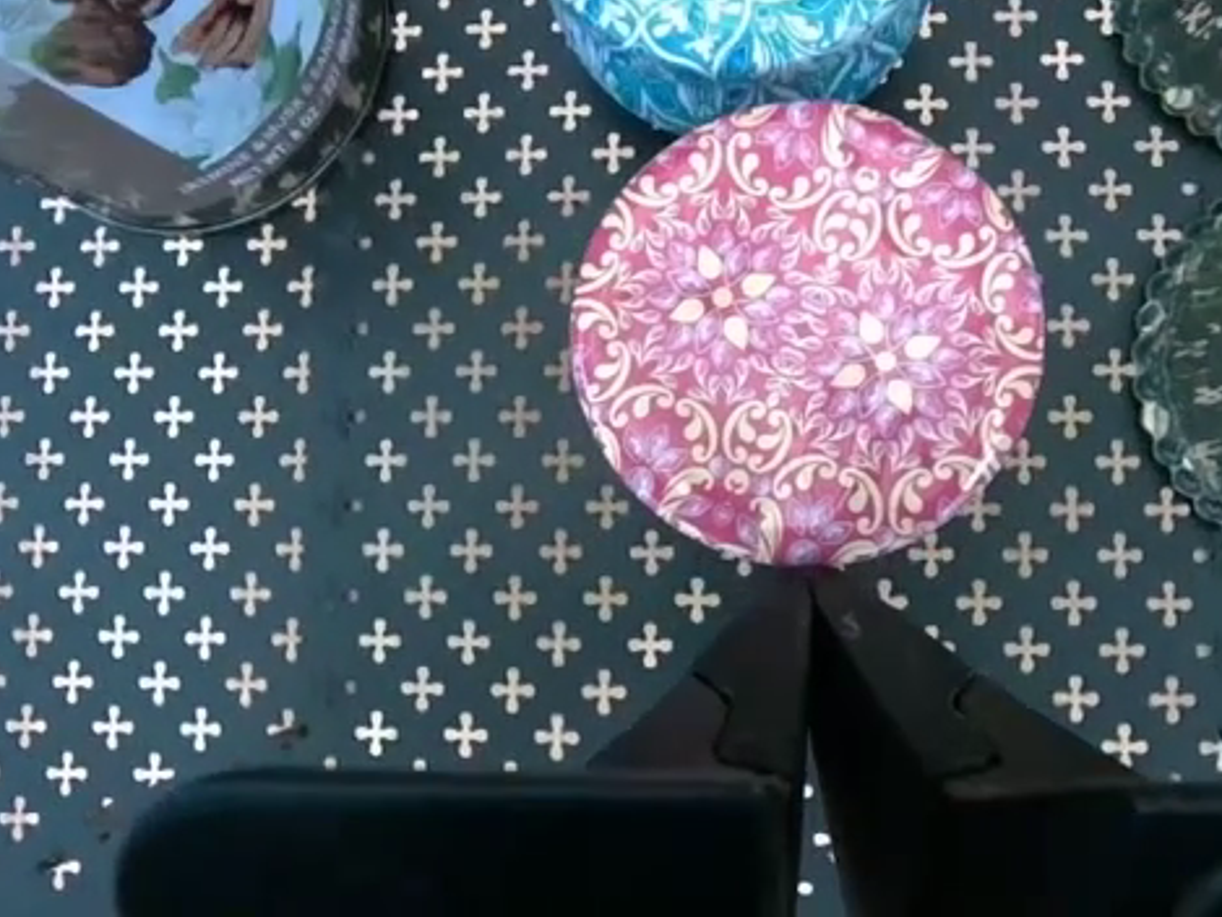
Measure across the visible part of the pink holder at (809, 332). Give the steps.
Physical span ≈ 6.3 cm
Edge pixels: (571, 333), (1043, 333)
Apparent span = 1043 - 571 = 472 px
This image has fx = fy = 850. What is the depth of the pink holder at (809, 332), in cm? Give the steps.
Depth = focal length × physical span / apparent span = 850 × 6.3 / 472 = 11.3 cm
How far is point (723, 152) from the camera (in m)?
0.115
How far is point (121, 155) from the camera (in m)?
0.124
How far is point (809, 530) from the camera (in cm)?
11.0
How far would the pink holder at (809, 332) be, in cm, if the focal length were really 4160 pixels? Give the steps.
Depth = focal length × physical span / apparent span = 4160 × 6.3 / 472 = 55.5 cm
